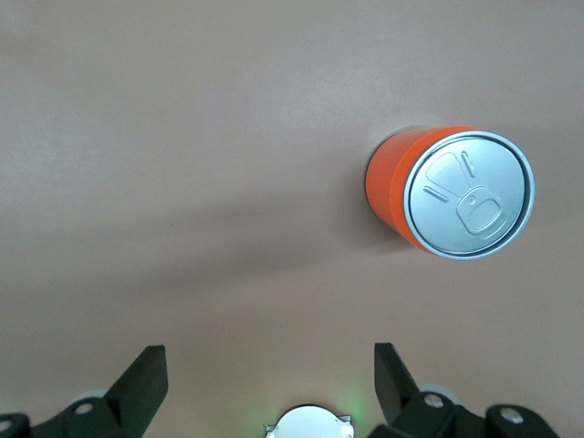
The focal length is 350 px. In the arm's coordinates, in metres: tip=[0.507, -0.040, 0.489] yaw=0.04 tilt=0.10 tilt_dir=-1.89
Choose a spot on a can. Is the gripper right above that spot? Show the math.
Can: pixel (453, 187)
Where the gripper would land: (294, 198)
Gap right in the picture ≈ 0.200 m
Gap up in the picture ≈ 0.041 m
Picture right, in the arm's axes = (cos(yaw), sin(yaw)) = (cos(0.04), sin(0.04)) = (0.999, 0.040)
Picture up, in the arm's axes = (-sin(yaw), cos(yaw)) = (-0.040, 0.999)
Move = gap right * picture right + gap up * picture up = 0.200 * (0.999, 0.040) + 0.041 * (-0.040, 0.999) = (0.198, 0.049) m
Target = tip + move = (0.507, -0.040) + (0.198, 0.049) = (0.705, 0.009) m
Distance to move = sqrt(0.198^2 + 0.049^2) = 0.204 m
Lined up (within 0.02 m)? 0.204 >= 0.02, so no
